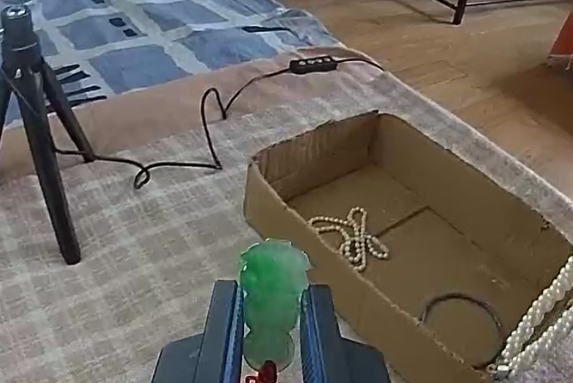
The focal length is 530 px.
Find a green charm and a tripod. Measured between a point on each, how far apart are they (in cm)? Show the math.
Green charm: at (272, 275), depth: about 12.0 cm
Tripod: at (29, 73), depth: about 37.6 cm
Difference in the image plane: about 20.8 cm
Depth difference = 37.6 - 12.0 = 25.6 cm
Total distance = sqrt(difference in the image plane^2 + depth difference^2) = sqrt(20.8^2 + 25.6^2) = 33.0 cm
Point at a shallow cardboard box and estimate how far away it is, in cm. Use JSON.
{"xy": [448, 225], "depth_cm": 47.8}
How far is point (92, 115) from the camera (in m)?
0.571
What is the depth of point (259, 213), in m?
0.437
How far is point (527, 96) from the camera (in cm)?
147.7
